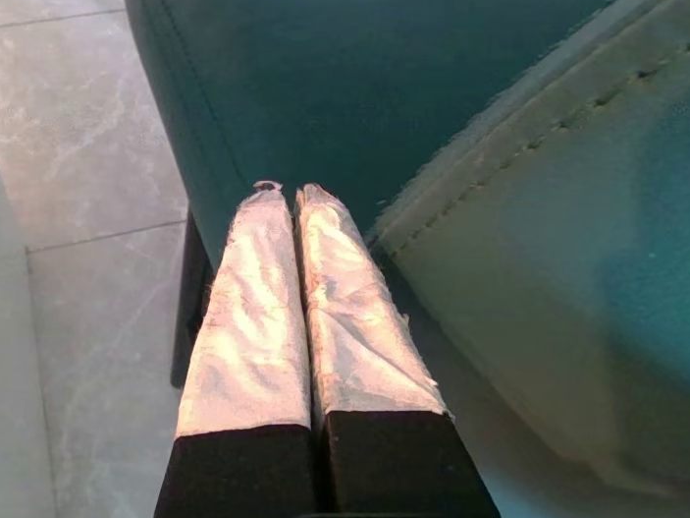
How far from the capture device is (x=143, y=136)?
1085mm

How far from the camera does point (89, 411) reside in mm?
762

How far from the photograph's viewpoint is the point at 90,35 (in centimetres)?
124.1

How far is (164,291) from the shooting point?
2.922 ft

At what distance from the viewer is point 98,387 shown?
78.4 cm

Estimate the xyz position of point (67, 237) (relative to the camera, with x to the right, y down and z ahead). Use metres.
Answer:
(-0.424, -0.032, 0.917)

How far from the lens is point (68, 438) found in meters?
0.736

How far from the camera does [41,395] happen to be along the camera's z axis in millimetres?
761

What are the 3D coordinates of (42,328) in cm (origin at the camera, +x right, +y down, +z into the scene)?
(-41.3, 9.7, 81.7)

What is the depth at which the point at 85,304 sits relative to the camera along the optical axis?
2.804 ft

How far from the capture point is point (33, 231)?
0.913m
